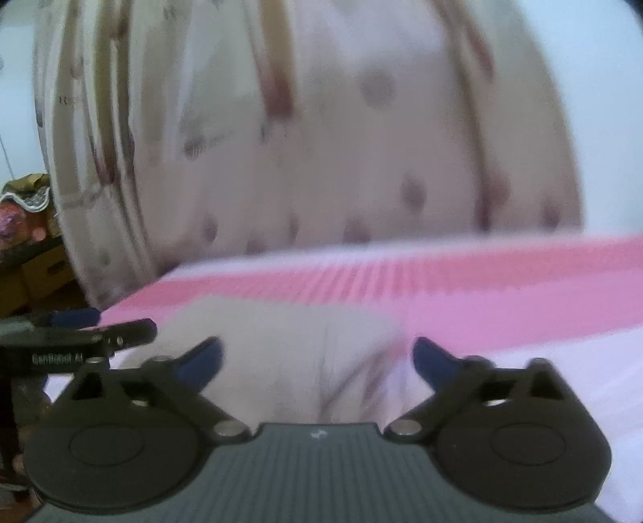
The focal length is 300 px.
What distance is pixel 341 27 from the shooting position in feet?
1.50

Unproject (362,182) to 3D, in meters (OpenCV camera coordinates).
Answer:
(0.083, -0.172, 0.589)

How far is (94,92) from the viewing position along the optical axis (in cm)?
58.8

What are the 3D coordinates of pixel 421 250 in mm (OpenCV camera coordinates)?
(190, -32, 544)

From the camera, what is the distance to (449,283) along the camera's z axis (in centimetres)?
38.3

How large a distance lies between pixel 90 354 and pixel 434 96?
0.62m

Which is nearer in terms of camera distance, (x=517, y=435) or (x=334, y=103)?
(x=517, y=435)

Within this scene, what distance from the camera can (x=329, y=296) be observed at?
1.431 ft

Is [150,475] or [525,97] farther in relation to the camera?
[525,97]

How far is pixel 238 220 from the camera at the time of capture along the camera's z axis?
69.9 centimetres

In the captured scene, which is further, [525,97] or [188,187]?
[188,187]

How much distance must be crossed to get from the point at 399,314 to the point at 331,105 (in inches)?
17.15

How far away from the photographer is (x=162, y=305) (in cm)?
51.4

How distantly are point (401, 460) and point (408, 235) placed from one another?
0.59 meters

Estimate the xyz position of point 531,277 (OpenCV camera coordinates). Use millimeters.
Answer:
(296, 15, 346)

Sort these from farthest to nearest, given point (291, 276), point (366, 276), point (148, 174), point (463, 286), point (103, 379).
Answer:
point (148, 174)
point (291, 276)
point (366, 276)
point (463, 286)
point (103, 379)

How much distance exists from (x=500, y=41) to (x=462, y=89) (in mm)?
146

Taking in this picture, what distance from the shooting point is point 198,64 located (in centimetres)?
55.5

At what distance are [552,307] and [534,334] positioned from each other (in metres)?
0.07

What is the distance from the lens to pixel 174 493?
3.4 cm

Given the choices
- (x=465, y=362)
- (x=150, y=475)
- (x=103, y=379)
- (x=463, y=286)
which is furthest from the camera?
(x=463, y=286)

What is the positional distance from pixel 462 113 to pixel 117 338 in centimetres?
62.0

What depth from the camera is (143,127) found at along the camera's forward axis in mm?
603
